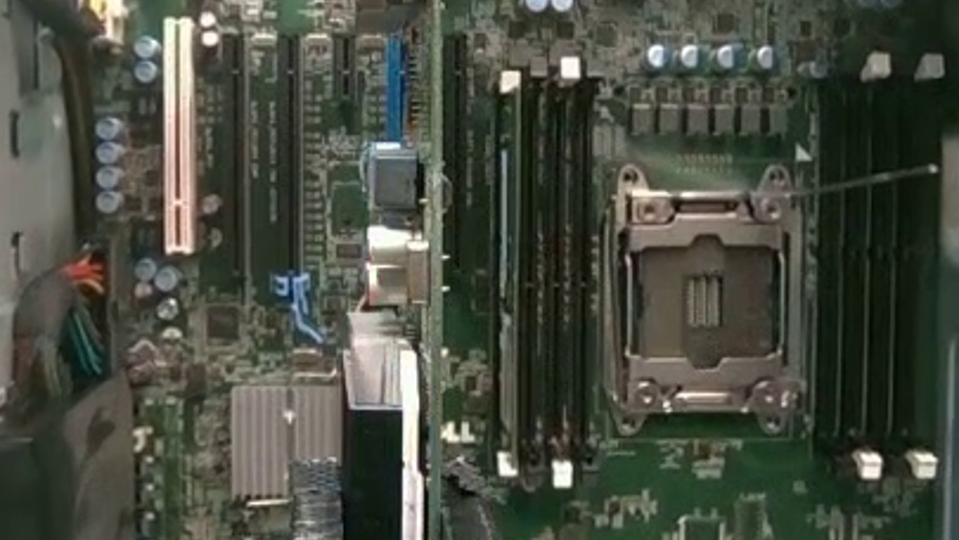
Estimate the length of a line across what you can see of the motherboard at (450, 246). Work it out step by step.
Physical size ≈ 31.1 cm
Edge pixels: (105, 246), (934, 246)
Size in pixels = 934 - 105 = 829 px
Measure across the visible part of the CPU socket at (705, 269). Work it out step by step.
Physical size ≈ 8.4 cm
Edge pixels: (705, 190), (705, 413)
Size in pixels = 413 - 190 = 223 px
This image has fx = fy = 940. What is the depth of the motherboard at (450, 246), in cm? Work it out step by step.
Depth = focal length × physical size / size in pixels = 940 × 31.1 / 829 = 35.3 cm
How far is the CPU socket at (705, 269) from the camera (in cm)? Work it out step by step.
Depth = focal length × physical size / size in pixels = 940 × 8.4 / 223 = 35.4 cm
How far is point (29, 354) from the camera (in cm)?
28.5
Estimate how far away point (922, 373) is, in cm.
35.2
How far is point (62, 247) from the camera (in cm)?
33.9
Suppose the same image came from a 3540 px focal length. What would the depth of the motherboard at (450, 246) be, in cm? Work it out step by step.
Depth = focal length × physical size / size in pixels = 3540 × 31.1 / 829 = 132.8 cm
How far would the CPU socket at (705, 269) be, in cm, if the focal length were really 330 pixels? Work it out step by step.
Depth = focal length × physical size / size in pixels = 330 × 8.4 / 223 = 12.4 cm
